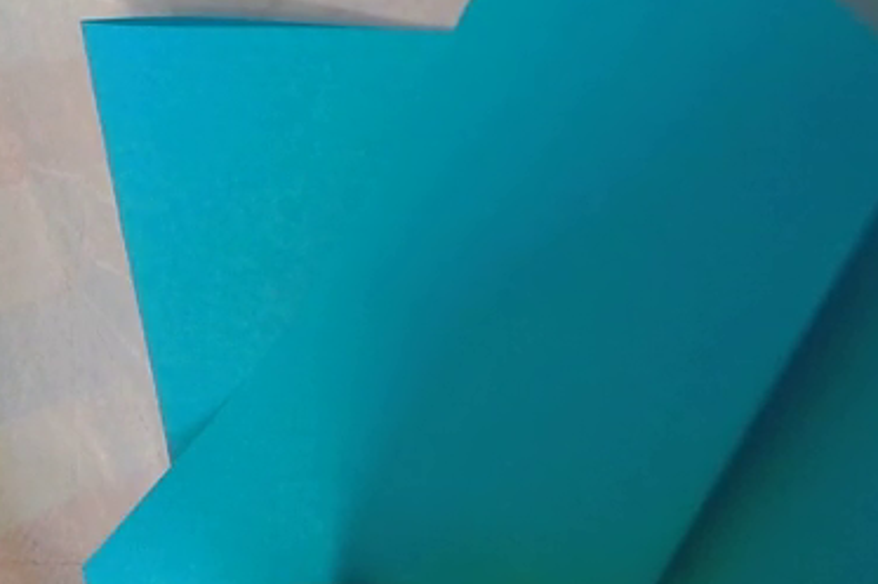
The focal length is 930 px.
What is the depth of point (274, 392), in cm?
8.7
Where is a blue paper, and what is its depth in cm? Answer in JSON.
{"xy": [620, 194], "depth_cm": 5.6}
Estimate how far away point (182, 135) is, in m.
0.083
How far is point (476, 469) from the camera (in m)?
0.073
